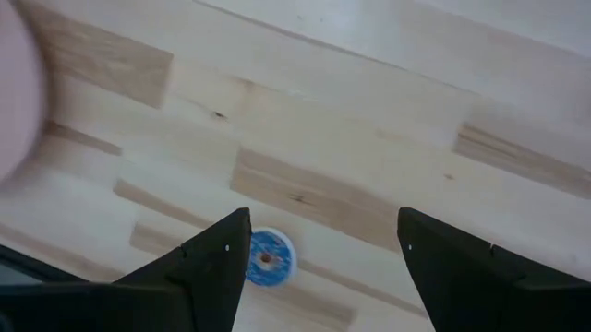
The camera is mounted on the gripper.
which direction should the robot hand go, and how much, to face the pink plate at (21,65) straight on
I need it in m.

left: 0.241 m / up: 0.049 m

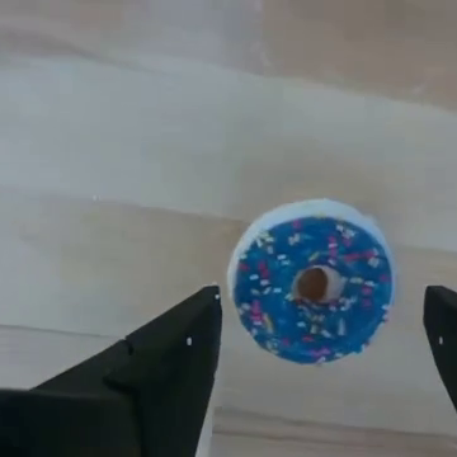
which direction should the robot hand go, and how much, to face the blue sprinkled donut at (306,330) straight on
I need it in m.

left: 0.005 m / down: 0.009 m

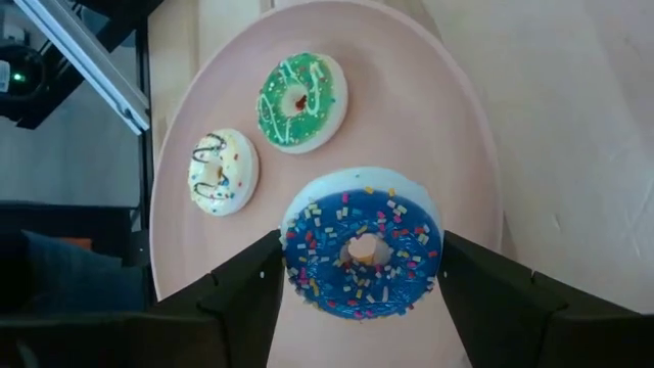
which direction should the robot hand go, and how much, to face the pink plate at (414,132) straight on
I need it in m.

right: 0.023 m / up: 0.029 m

